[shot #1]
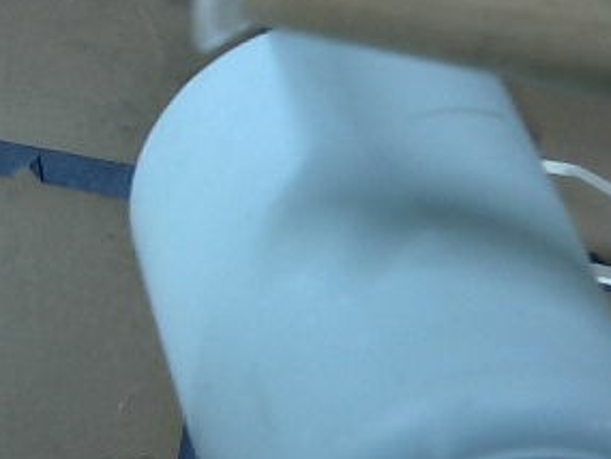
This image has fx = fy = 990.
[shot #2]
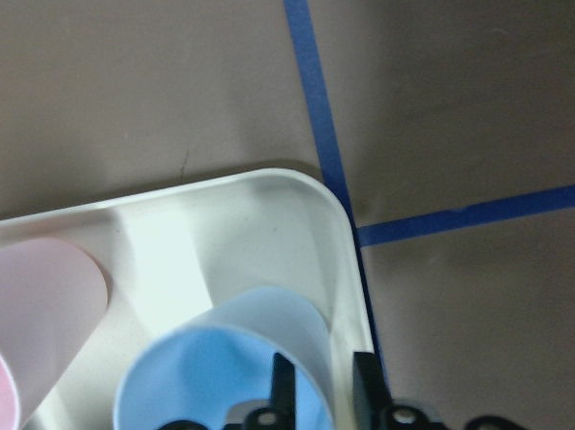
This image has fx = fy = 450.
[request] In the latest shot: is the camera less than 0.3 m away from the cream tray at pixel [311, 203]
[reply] Yes
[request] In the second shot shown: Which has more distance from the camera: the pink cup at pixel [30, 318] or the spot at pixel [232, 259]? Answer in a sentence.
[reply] It's the spot at pixel [232, 259].
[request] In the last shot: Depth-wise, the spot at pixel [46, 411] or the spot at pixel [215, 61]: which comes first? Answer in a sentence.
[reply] The spot at pixel [215, 61] is nearer the lens.
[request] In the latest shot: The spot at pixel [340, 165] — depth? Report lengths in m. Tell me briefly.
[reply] Looks like 0.206 m.
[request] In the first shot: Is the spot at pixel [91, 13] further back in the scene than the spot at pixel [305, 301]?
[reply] Yes
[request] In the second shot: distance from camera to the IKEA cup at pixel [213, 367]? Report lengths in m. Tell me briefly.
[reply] About 0.201 m.
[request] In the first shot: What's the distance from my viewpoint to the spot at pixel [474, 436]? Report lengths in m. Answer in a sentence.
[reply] The camera is 0.115 m from the spot at pixel [474, 436].
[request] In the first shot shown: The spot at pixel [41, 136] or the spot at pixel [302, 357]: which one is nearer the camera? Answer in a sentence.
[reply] Pretty sure it's the spot at pixel [302, 357].
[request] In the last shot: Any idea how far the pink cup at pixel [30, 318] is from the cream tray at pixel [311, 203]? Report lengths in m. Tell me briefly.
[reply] Around 0.124 m.
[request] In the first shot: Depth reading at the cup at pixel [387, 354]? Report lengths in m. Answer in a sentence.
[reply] I'd estimate 0.121 m.
